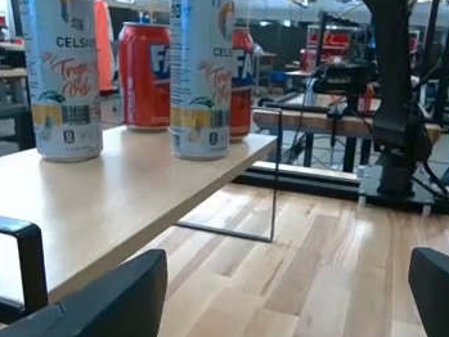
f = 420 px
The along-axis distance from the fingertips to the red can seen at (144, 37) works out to 395 mm.
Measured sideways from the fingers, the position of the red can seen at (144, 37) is 134 mm to the left.
